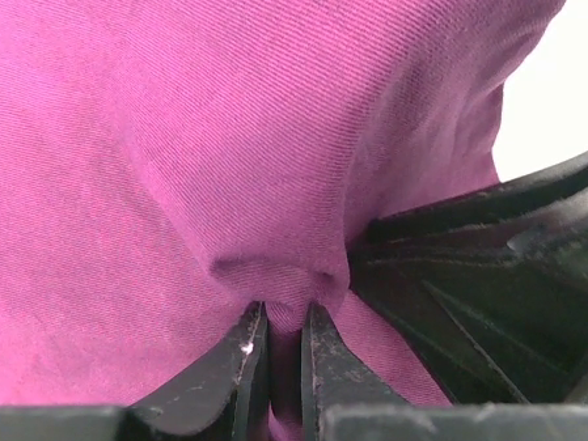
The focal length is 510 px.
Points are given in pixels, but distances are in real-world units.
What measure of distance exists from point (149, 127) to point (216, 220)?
0.025m

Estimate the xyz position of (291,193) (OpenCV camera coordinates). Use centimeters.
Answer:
(0.0, -0.6, 10.8)

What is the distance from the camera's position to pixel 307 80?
0.097 meters

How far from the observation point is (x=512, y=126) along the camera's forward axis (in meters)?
0.248

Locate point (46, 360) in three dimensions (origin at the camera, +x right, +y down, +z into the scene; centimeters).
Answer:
(-7.2, 4.1, 14.7)

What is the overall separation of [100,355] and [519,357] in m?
0.111

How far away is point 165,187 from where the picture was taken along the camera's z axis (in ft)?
0.387

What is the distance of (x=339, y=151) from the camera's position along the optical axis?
0.335 ft

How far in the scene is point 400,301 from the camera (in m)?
0.141

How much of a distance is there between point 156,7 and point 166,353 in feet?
0.291

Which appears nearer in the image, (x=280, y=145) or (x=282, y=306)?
(x=280, y=145)

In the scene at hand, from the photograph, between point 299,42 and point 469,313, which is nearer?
point 299,42

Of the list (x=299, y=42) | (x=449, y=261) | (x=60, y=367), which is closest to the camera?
(x=299, y=42)

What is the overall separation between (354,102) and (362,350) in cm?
8.4

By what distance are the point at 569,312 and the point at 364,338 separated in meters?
0.068

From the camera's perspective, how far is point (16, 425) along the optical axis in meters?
0.033

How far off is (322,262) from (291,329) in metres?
0.020

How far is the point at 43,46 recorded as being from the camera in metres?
0.124

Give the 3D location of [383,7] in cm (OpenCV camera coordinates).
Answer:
(1.5, -3.6, 8.9)

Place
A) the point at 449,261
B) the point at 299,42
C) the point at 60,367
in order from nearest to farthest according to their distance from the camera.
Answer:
the point at 299,42
the point at 449,261
the point at 60,367

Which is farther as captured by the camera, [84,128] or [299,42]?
[84,128]

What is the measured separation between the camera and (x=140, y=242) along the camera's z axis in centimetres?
13.2

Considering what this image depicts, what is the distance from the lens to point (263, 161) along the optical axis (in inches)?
4.19
